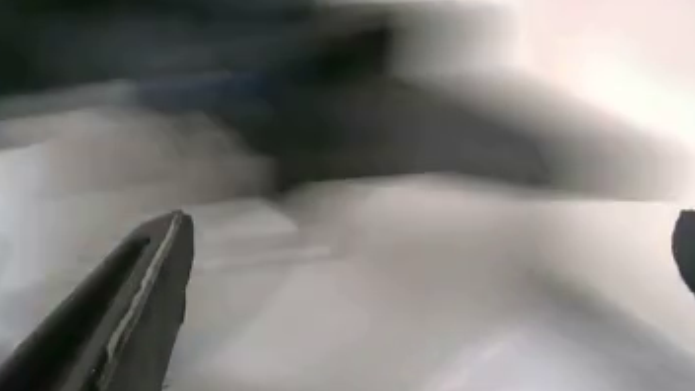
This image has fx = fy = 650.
| real distance the point at (516, 273) to the point at (204, 309) (mm) | 468 |
| depth to the point at (204, 309) (mm) | 748 |
| the point at (441, 338) depth estimate (mm) | 941 |
| front-most of the point at (678, 200), the point at (674, 305) | point at (678, 200) |
| the point at (516, 273) camera depth (mm) | 953 |
| the point at (613, 322) distance from lens (mm) | 946 |
